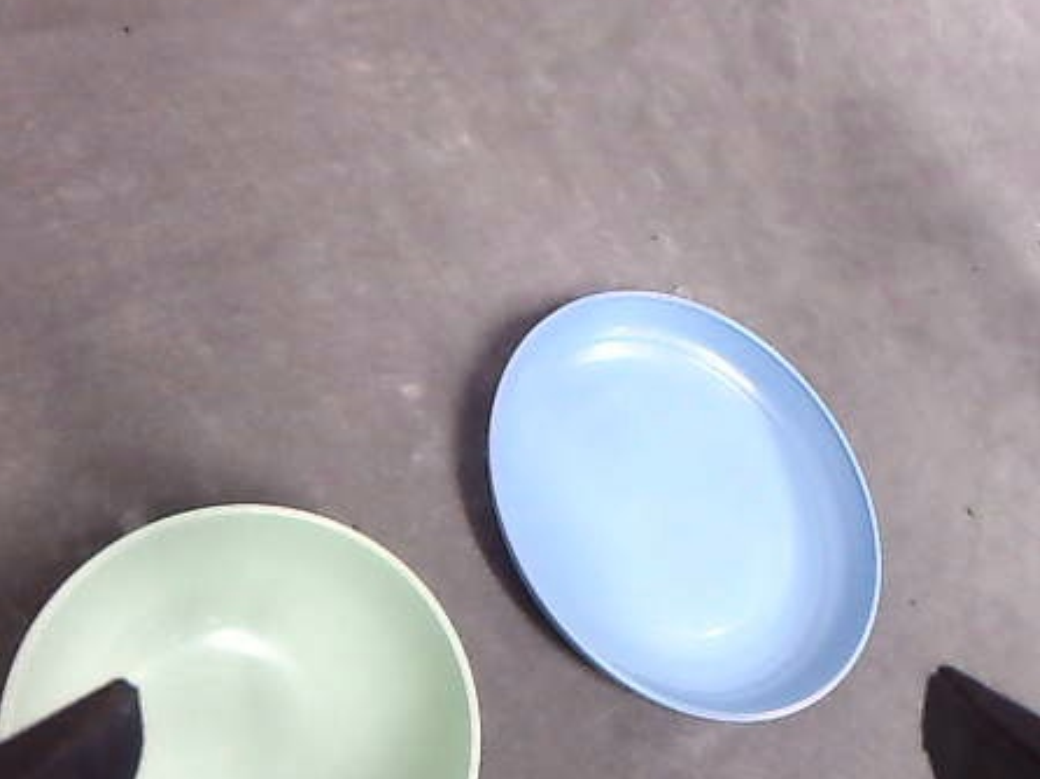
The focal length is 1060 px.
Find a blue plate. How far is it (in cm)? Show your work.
Location: (684, 500)
Opposite edges: (554, 312), (812, 700)
Size in the image = √((812 − 554)² + (700 − 312)²) = 466 px
True size ≈ 19.8 cm
Distance from the camera = focal length × true size / size in the image = 1060 × 19.8 / 466 = 45.0 cm
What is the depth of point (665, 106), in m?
0.607
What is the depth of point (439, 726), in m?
0.344
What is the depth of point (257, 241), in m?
0.440
